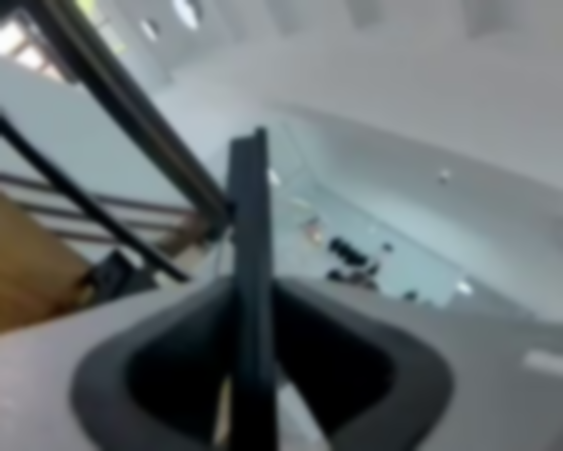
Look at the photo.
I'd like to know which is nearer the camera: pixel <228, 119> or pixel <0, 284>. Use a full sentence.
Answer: Out of pixel <228, 119> and pixel <0, 284>, closest to the camera is pixel <0, 284>.
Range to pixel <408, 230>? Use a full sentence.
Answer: The range from the camera to pixel <408, 230> is 3.78 m.
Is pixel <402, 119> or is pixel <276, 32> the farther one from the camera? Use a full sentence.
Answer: Of pixel <402, 119> and pixel <276, 32>, the camera is farther from pixel <276, 32>.
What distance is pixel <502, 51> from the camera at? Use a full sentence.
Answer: Pixel <502, 51> lies at roughly 1.87 m from the camera.
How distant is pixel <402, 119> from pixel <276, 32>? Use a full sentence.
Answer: The distance from pixel <276, 32> to pixel <402, 119> is 3.40 m.
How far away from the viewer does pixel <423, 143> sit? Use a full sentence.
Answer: The distance between the lens and pixel <423, 143> is 1.84 m.
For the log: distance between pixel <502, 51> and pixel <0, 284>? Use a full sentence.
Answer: Measured in 3D, the distance from pixel <502, 51> to pixel <0, 284> is 3.19 m.
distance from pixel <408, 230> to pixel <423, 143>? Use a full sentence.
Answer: Measured point to point, pixel <408, 230> and pixel <423, 143> are 2.15 m apart.
